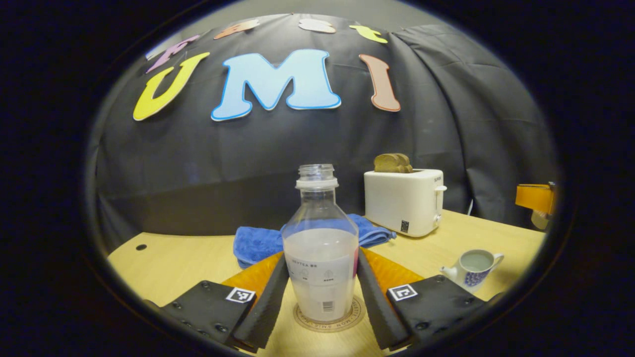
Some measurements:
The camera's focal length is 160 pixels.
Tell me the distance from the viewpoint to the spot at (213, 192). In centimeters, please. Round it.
~40 centimeters

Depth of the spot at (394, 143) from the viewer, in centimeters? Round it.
~48 centimeters

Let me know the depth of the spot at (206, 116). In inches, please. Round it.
~15 inches

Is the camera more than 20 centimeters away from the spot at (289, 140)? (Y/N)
Y

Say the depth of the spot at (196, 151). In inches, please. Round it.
~15 inches

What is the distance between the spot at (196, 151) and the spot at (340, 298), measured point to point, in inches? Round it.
~21 inches

